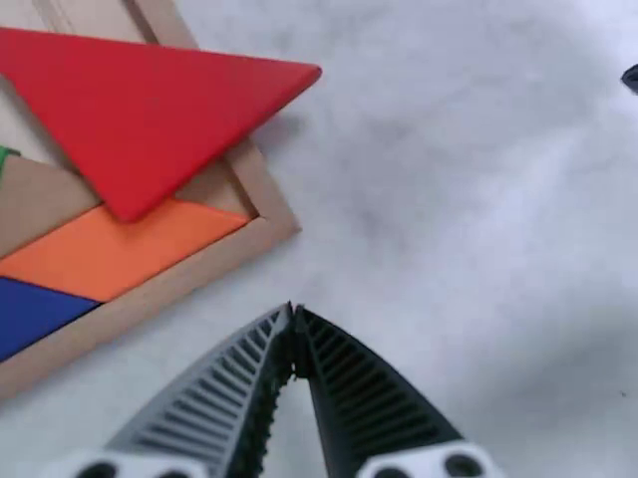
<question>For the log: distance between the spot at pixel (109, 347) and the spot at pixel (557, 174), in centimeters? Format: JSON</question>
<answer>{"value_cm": 16.2}</answer>
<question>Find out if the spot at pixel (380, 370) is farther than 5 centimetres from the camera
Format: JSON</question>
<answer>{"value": true}</answer>
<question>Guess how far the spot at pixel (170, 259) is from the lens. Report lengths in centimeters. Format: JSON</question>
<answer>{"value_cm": 13.9}</answer>
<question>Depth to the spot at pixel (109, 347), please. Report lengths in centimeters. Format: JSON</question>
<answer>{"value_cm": 15.2}</answer>
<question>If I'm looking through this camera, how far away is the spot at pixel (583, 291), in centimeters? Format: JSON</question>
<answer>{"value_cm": 16.1}</answer>
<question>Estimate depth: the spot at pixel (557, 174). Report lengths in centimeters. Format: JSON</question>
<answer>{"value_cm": 15.6}</answer>
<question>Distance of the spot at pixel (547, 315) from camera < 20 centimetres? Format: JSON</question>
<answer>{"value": true}</answer>
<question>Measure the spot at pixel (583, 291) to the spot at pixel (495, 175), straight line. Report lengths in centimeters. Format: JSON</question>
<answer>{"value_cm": 5.2}</answer>
